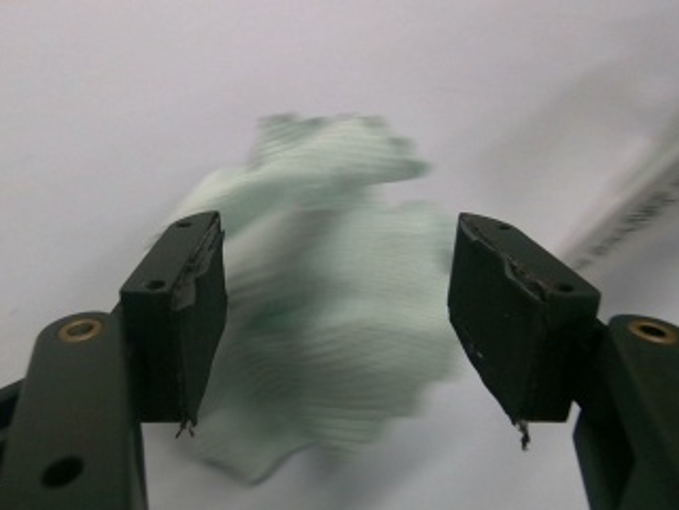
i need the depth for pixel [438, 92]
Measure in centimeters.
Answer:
29.9 cm from the camera.
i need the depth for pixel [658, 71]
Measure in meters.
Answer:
Looks like 0.366 m.
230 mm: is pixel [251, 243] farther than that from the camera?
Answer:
no
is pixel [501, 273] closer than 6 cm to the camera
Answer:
no
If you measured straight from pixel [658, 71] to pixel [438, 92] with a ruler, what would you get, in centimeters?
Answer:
Around 19.6 cm.
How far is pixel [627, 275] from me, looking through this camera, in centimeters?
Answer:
That's 23.9 cm.
